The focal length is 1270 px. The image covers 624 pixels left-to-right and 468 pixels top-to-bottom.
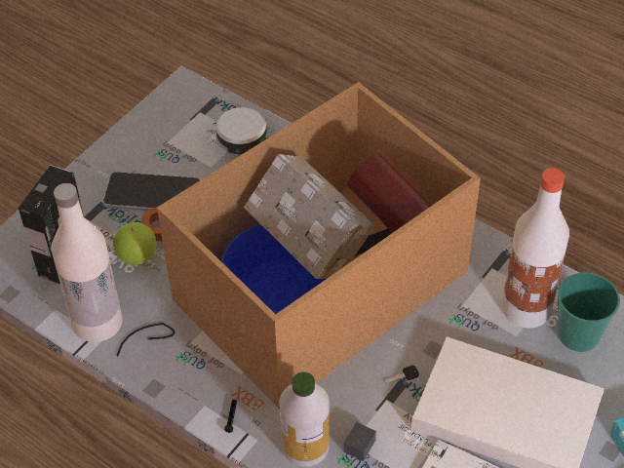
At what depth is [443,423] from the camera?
1.78 meters

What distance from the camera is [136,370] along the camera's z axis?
1.88m

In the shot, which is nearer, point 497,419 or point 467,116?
point 497,419

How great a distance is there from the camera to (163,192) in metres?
2.09

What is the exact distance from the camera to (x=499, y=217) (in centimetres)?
309.2

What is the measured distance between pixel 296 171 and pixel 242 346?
0.26 m

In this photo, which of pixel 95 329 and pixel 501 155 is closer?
pixel 95 329

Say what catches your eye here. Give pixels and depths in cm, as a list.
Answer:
- phone [143, 190]: 208.9 cm
- mug [387, 192]: 181.2 cm

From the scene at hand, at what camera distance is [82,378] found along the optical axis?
2816 millimetres

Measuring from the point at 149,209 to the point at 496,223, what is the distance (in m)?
1.24

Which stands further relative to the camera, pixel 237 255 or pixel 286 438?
pixel 237 255

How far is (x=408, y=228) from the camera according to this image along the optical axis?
1.76 meters

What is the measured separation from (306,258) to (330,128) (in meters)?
0.24

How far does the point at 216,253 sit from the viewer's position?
194.8cm

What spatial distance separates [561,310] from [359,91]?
447 millimetres

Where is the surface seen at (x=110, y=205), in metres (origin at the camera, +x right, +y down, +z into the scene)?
(-0.327, -0.047, 2.071)

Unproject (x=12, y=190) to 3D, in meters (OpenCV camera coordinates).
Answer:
(-0.745, -0.108, 3.167)

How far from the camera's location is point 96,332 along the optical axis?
6.212ft
